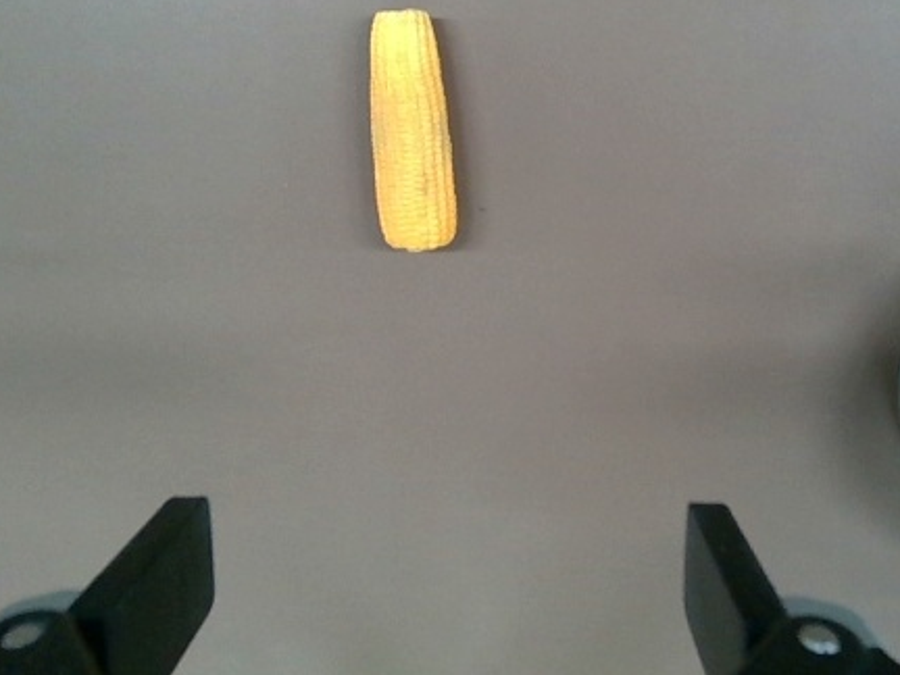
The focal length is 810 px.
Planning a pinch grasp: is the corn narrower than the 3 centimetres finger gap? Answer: No.
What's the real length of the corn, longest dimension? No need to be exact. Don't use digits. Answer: Fifteen centimetres.
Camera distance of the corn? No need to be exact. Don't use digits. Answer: Fifty centimetres.
